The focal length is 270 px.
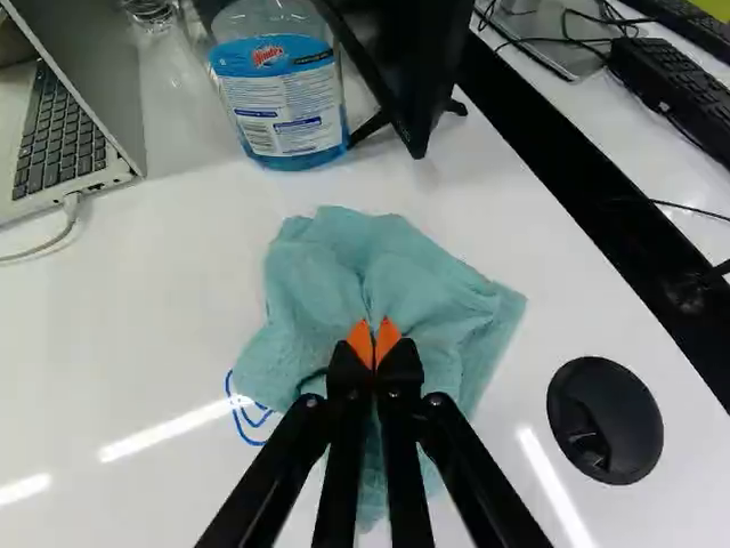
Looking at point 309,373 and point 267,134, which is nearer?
point 309,373

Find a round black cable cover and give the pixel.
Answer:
[605,421]

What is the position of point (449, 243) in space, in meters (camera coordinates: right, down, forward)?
(0.072, -0.039, 0.262)

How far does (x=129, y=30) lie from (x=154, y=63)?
6.7 centimetres

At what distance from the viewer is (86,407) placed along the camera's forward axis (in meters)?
0.203

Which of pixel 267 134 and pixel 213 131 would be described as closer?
pixel 267 134

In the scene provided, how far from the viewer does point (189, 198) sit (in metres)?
0.281

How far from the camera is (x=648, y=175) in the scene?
0.288 m

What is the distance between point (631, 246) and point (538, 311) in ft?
0.472

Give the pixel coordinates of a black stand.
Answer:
(399,69)

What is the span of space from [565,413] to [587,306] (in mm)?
96

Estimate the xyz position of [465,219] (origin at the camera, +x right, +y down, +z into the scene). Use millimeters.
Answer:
(91, -64, 273)

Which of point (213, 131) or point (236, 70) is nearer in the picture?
point (236, 70)

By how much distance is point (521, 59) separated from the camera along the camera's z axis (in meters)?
0.363

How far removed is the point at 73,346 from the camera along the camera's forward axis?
220 millimetres

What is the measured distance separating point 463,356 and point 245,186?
0.271 meters

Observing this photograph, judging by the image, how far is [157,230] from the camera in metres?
0.265

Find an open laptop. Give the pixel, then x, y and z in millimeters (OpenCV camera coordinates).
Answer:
(69, 127), at (-356, -183, 303)

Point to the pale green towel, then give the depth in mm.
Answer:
(325,275), 224 mm

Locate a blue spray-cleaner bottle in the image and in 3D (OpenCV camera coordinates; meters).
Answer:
(280,103), at (-0.079, -0.151, 0.227)

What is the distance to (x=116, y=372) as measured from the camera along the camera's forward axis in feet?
0.700

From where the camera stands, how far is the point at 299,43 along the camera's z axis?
0.644 ft
